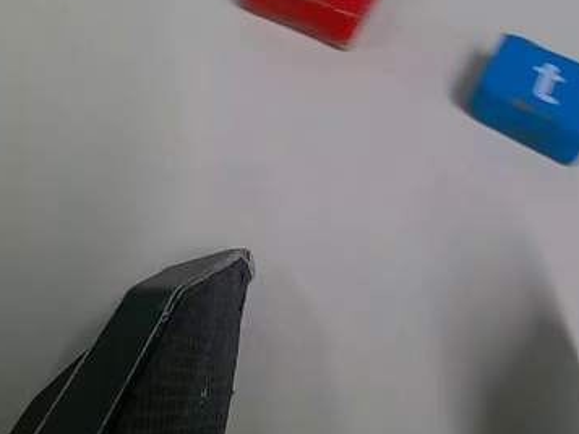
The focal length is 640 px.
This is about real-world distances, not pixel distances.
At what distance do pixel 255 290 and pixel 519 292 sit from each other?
0.054m

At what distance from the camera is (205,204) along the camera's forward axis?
12.4 centimetres

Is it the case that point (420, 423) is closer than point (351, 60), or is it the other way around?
point (420, 423)

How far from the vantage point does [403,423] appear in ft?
0.341

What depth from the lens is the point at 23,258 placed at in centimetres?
10.9

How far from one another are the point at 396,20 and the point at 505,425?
11.7 centimetres

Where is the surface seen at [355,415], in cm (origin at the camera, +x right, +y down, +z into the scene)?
(1.1, 3.3, 10.3)

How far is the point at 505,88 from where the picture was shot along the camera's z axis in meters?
0.156

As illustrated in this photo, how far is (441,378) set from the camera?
11.1cm

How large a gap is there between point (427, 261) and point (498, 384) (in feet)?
0.091

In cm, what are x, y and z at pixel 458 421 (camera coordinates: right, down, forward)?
(2.9, 3.5, 10.6)

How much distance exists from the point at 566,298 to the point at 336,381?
0.182ft

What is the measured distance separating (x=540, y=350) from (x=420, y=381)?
0.028 meters

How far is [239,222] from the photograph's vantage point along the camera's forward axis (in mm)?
122

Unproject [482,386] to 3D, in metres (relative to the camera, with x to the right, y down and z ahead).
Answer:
(0.035, 0.031, 0.111)

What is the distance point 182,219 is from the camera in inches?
4.74

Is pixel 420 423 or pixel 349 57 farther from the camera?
pixel 349 57

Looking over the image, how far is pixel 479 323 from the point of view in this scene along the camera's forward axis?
12.0 cm

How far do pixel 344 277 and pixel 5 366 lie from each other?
0.188 ft

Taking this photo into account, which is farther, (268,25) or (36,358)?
(268,25)

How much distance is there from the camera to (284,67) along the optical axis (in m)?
0.154
